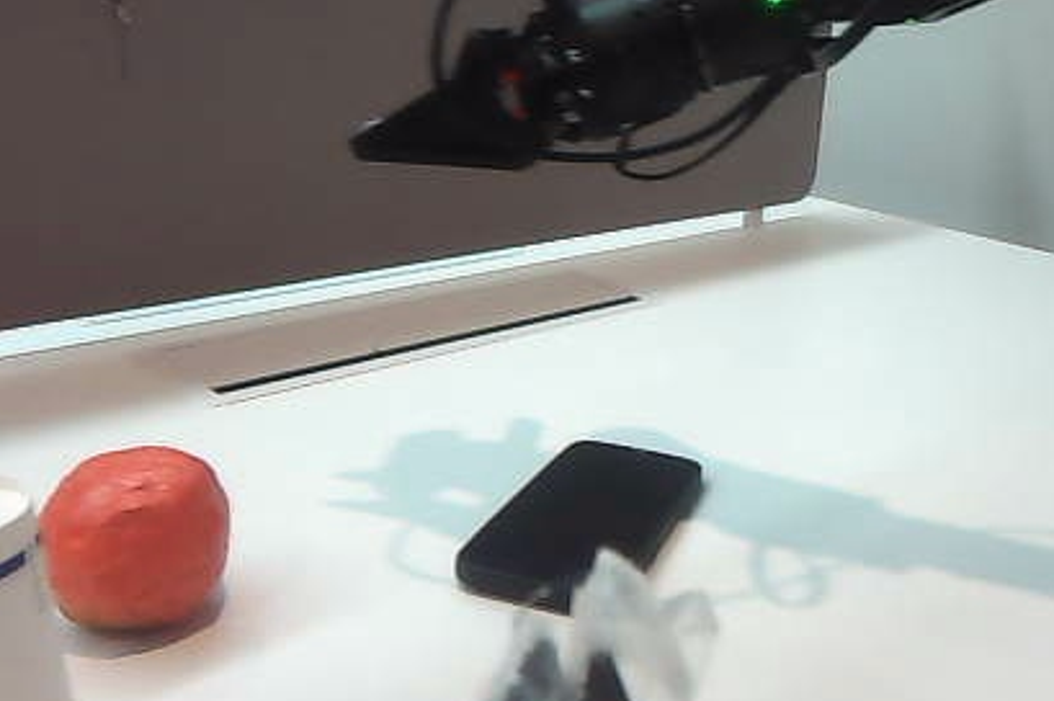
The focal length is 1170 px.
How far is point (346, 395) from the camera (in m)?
0.736
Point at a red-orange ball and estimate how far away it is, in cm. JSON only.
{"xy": [132, 527], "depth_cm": 45.1}
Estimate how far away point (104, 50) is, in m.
0.751
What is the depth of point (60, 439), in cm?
64.7
